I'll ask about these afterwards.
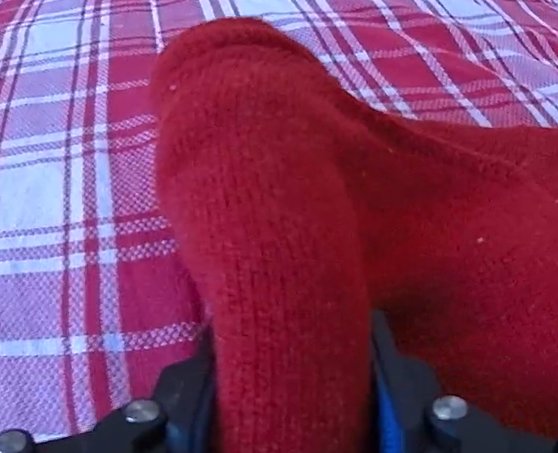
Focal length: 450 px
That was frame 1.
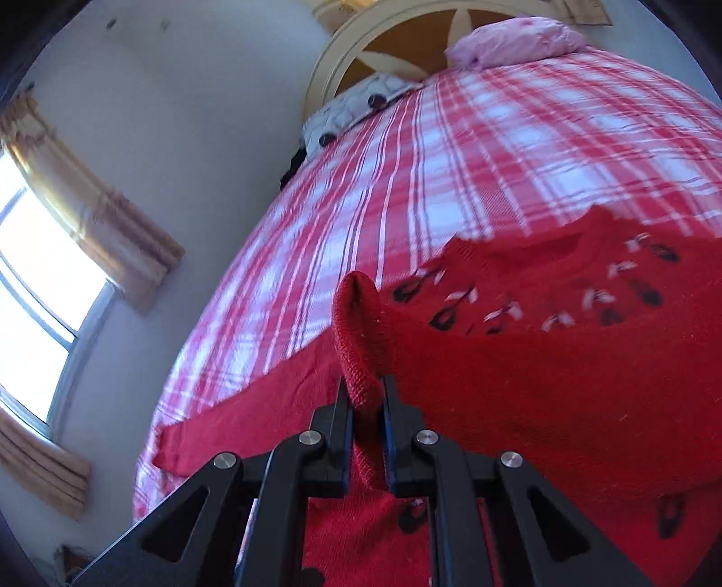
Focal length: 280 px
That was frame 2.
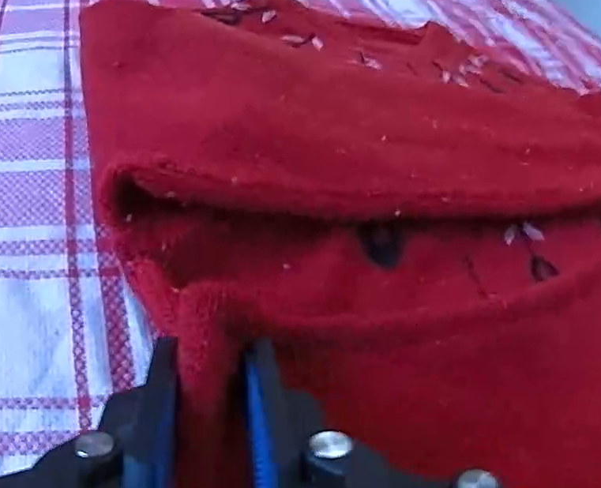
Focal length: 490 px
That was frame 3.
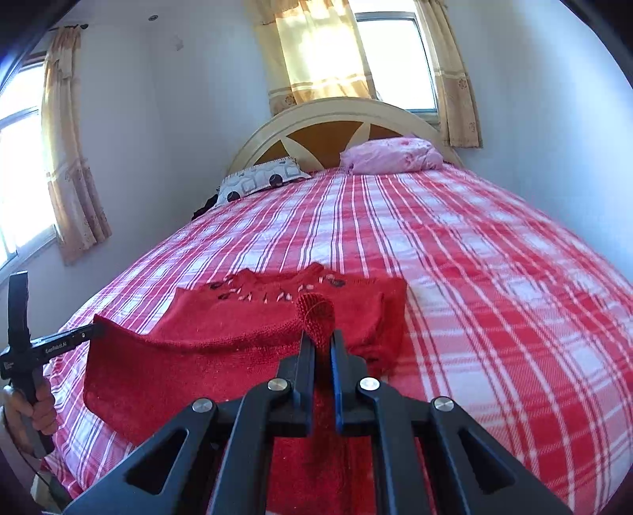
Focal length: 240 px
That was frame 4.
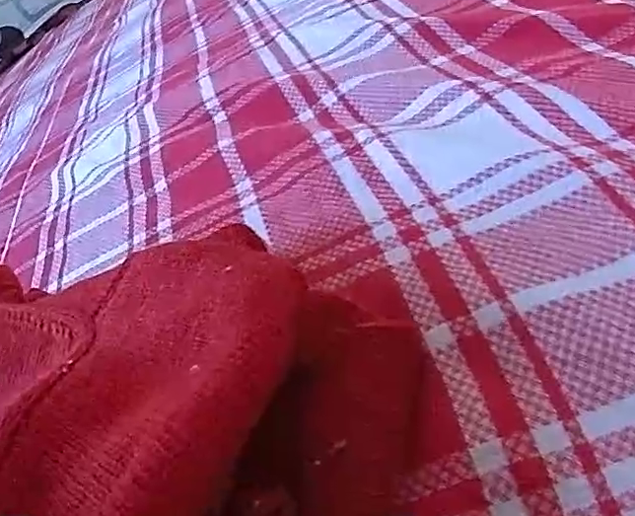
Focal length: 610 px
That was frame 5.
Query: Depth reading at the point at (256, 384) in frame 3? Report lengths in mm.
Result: 97 millimetres
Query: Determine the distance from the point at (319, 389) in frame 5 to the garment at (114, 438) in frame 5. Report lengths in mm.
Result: 44 millimetres
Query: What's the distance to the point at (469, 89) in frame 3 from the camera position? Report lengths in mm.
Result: 293 millimetres
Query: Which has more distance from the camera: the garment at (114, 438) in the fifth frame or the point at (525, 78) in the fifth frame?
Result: The point at (525, 78) in the fifth frame
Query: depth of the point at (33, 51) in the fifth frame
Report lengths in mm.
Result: 1118 millimetres
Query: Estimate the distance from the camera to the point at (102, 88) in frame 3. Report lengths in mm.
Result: 195 millimetres
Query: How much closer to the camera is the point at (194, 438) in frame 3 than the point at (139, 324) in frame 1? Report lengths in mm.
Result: 63 millimetres
